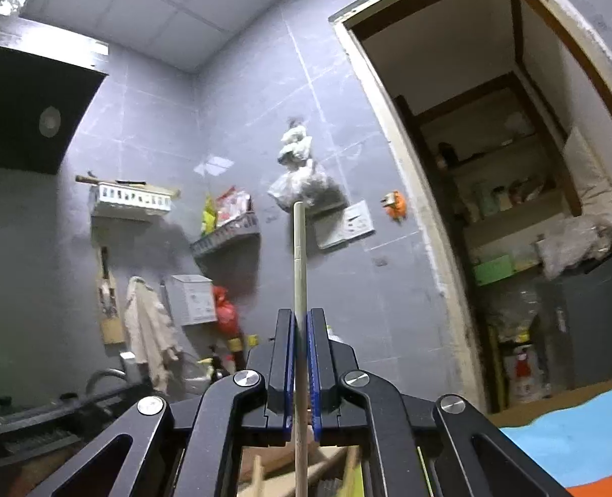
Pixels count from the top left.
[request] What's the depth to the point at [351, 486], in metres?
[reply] 0.364
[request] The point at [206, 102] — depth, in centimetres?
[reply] 127.3
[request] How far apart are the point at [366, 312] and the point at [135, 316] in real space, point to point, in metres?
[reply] 0.652
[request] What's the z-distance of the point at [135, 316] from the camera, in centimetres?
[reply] 78.4
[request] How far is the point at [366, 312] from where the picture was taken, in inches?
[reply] 32.2
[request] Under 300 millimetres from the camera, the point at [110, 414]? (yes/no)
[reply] yes
